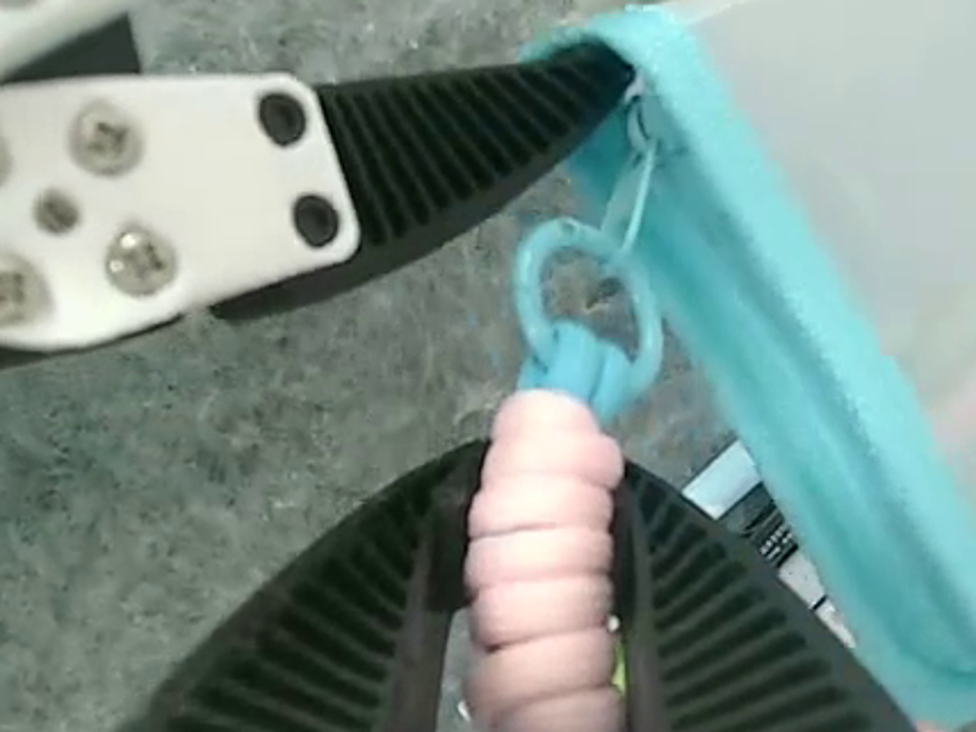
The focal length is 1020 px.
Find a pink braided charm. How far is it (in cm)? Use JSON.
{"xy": [539, 552], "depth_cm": 10.9}
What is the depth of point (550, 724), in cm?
10.3
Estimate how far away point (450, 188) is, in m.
0.12
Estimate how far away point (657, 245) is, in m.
0.15
